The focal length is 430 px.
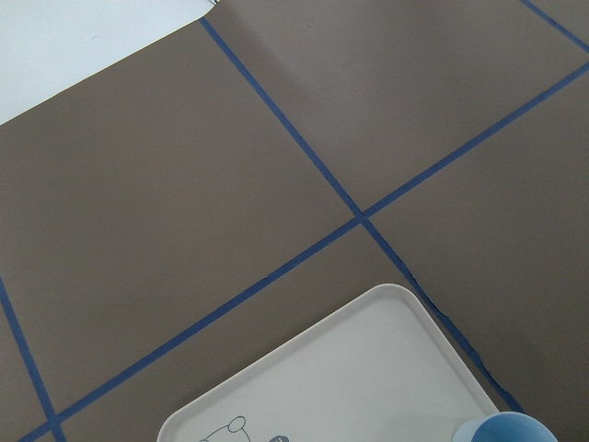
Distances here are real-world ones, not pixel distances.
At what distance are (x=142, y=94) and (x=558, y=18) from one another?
1.953 ft

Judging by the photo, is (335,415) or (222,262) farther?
(222,262)

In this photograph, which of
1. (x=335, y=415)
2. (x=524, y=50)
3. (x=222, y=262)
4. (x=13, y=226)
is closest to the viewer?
(x=335, y=415)

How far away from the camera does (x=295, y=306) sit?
1.557 feet

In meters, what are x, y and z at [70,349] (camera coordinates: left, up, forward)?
(0.249, -0.139, 0.473)

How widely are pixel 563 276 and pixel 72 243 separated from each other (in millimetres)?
569

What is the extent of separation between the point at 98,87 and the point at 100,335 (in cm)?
34.7

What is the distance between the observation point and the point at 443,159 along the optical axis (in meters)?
0.53

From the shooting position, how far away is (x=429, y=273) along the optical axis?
479 mm

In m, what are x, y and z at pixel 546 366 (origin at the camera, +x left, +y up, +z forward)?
(-0.256, -0.146, 0.435)

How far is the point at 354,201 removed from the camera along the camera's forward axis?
0.52 metres

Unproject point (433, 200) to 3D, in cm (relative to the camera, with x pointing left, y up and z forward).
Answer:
(-16.5, 2.8, 51.1)

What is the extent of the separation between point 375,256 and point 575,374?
231 mm

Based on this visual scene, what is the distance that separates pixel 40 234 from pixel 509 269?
0.56 m

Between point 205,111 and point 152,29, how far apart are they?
0.32 metres

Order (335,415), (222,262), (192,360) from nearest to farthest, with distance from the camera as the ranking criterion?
(335,415), (192,360), (222,262)

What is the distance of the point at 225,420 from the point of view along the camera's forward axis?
1.424 ft

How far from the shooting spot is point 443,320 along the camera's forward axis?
1.506ft

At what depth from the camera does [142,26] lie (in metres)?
0.78

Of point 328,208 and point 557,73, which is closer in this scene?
point 328,208

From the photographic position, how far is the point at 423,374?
1.440 ft

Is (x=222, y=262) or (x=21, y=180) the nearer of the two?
(x=222, y=262)

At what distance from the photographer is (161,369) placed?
1.504 feet
